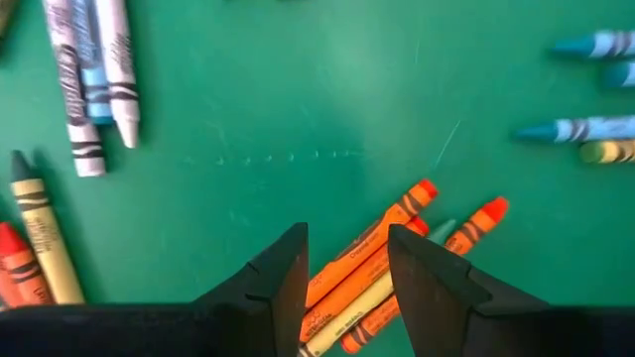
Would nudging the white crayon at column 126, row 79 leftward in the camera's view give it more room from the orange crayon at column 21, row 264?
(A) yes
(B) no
B
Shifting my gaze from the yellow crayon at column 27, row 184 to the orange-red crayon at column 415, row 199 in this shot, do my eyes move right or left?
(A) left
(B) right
B
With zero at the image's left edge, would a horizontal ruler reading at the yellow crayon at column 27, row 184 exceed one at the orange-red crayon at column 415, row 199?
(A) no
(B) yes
A
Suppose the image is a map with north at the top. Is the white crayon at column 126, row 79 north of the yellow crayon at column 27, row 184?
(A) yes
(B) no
A
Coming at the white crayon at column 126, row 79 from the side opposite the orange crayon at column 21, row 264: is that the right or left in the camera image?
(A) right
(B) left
A
